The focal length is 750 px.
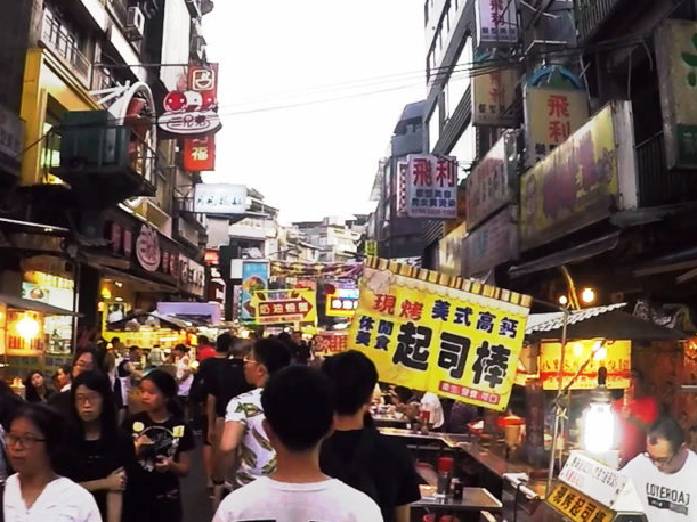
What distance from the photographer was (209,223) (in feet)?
173

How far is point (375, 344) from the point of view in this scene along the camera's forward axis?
268 inches

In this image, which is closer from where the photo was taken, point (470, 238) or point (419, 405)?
point (419, 405)

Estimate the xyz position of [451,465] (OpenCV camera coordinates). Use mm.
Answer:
(1030, 2121, 7993)

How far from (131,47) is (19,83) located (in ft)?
34.4

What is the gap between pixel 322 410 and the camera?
2.91 m

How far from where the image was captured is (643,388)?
46.3 feet

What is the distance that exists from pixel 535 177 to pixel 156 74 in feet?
68.6

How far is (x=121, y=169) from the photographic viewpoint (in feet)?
56.9

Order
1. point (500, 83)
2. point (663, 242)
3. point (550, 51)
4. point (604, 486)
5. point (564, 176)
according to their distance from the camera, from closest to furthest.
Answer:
point (604, 486)
point (663, 242)
point (564, 176)
point (550, 51)
point (500, 83)

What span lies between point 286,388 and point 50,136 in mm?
17605

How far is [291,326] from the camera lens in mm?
32504

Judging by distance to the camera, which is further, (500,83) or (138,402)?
(500,83)

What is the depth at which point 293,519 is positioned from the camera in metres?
2.73

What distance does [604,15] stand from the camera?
15.8 meters

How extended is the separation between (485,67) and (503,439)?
37.5 feet

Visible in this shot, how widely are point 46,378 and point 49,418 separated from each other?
13.2 m

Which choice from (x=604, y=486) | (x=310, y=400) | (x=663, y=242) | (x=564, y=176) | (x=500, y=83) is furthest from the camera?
(x=500, y=83)

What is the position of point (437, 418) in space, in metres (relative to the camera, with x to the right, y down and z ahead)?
(1.54, 2.84, 13.82)

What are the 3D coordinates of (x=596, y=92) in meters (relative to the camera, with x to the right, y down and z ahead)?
(5.20, -3.60, 17.26)

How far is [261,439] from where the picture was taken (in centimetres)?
517

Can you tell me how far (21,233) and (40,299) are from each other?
11.5 feet

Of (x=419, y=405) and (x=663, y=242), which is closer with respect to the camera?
(x=663, y=242)
